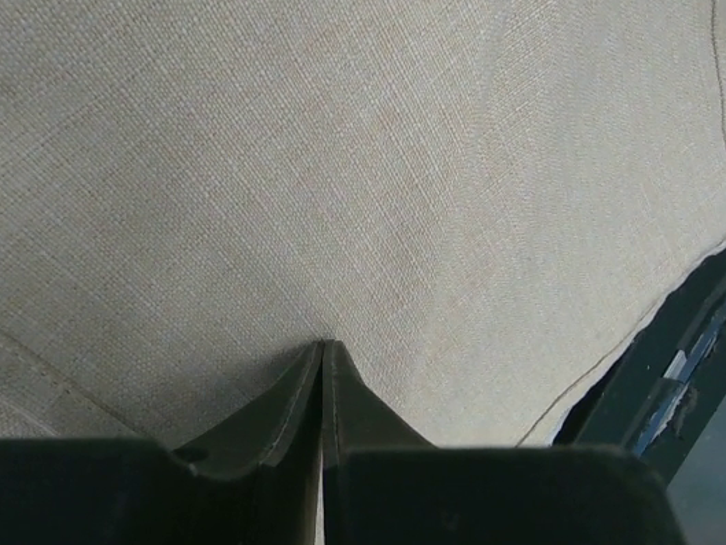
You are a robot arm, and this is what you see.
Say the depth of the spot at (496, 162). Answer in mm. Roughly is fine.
163 millimeters.
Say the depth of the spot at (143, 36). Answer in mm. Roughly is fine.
103 millimeters.
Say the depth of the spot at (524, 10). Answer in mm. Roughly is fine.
148 millimeters.
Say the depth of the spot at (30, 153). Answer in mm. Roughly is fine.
99 millimeters.
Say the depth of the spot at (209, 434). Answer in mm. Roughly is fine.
81 millimeters.
